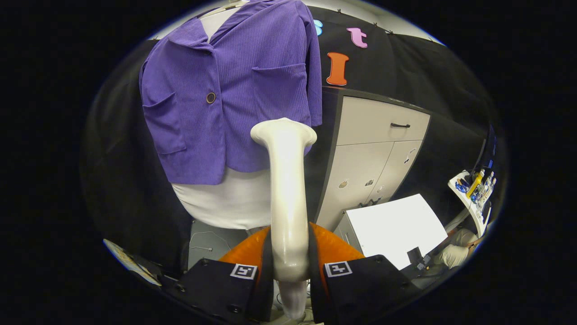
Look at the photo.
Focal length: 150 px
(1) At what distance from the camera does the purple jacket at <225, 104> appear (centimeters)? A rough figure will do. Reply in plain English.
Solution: It's roughly 23 cm from the lens.
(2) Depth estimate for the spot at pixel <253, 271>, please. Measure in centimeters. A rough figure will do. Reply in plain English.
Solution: Maybe 6 cm.
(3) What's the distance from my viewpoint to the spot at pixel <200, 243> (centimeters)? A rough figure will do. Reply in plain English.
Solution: Roughly 98 cm.
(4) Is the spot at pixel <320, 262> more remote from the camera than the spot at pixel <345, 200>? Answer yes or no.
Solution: no
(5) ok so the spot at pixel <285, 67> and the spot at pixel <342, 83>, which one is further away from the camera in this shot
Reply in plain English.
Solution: The more distant is the spot at pixel <342, 83>.
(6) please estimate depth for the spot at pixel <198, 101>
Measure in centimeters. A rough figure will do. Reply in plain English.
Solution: I'd estimate 21 cm.
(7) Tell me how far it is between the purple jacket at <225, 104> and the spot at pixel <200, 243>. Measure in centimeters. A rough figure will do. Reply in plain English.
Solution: Approximately 139 cm.
